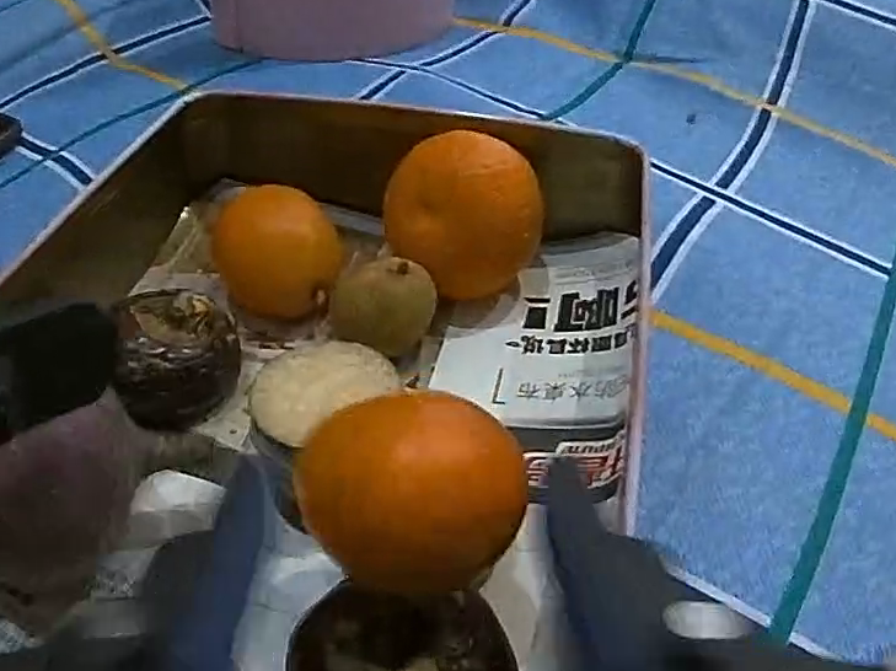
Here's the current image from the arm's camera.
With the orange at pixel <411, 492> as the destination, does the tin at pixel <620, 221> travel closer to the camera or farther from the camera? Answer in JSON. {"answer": "closer"}
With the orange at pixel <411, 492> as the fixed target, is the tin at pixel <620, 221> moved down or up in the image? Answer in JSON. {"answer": "down"}
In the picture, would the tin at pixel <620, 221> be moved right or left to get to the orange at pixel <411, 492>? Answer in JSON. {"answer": "left"}
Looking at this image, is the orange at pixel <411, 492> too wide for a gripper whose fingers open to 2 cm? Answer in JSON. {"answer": true}
